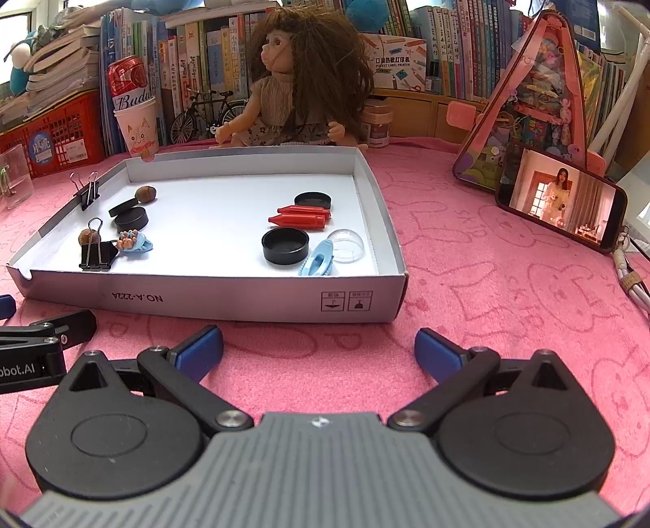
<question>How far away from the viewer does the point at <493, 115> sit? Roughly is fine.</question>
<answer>approx. 28 centimeters</answer>
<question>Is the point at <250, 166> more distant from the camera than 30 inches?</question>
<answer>no</answer>
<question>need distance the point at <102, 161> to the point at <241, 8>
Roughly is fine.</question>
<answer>approx. 38 centimeters</answer>
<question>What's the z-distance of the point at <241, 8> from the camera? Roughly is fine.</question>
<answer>approx. 37 centimeters</answer>
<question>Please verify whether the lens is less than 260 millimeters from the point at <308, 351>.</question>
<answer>yes</answer>
